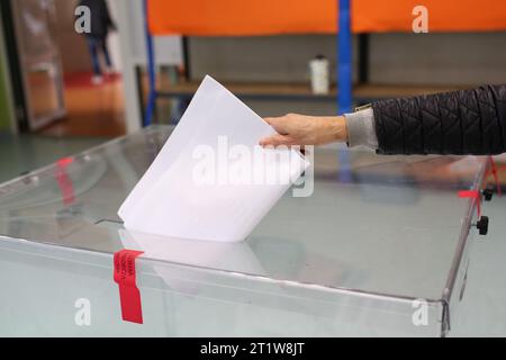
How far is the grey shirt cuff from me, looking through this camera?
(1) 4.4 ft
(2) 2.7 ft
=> (1) 4.4 ft
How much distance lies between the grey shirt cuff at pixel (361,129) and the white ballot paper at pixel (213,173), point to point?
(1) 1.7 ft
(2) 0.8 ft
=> (2) 0.8 ft
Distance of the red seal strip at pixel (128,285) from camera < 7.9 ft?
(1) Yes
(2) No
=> (1) Yes
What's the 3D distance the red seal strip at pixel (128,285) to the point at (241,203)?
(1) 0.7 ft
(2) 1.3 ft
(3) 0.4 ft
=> (1) 0.7 ft
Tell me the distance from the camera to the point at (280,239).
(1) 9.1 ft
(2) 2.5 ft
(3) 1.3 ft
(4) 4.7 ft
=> (4) 4.7 ft
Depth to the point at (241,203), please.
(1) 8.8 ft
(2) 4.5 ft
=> (2) 4.5 ft
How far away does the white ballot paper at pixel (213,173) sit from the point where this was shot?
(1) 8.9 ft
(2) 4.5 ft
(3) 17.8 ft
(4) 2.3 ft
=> (2) 4.5 ft
